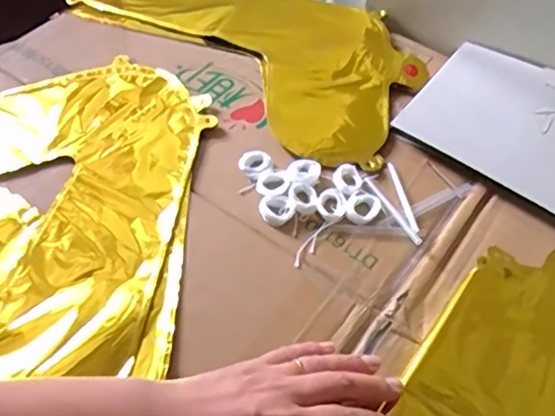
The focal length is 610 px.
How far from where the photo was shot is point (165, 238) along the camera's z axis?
467 millimetres

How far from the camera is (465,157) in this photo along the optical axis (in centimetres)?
55.6

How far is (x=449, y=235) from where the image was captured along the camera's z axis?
0.503 m

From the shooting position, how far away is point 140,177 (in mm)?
516

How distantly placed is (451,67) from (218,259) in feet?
1.090

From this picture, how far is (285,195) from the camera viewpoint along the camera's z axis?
1.658 feet

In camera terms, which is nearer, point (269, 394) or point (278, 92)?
point (269, 394)

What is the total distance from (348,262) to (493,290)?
0.108 meters

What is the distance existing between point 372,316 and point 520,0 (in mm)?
428

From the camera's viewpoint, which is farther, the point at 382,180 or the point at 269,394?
the point at 382,180

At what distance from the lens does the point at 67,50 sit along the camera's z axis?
2.094ft

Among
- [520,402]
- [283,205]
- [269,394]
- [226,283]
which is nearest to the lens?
[269,394]

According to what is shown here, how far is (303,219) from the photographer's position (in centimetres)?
49.7

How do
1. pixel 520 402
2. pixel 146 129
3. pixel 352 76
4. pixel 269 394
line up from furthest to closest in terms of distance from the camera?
pixel 352 76
pixel 146 129
pixel 520 402
pixel 269 394

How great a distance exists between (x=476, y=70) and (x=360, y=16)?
15.6cm

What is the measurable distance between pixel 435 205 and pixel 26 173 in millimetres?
349

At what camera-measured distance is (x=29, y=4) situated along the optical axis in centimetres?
75.6

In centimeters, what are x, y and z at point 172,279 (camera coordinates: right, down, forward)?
(-7.8, 5.3, 45.0)

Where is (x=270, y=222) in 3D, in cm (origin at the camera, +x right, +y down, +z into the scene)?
(-0.6, 1.1, 49.3)

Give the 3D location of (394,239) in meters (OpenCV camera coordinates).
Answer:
(0.094, 0.026, 0.494)

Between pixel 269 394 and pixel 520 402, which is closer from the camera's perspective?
pixel 269 394

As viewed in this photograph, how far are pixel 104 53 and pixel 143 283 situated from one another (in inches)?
12.14

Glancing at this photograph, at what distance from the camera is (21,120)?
535mm
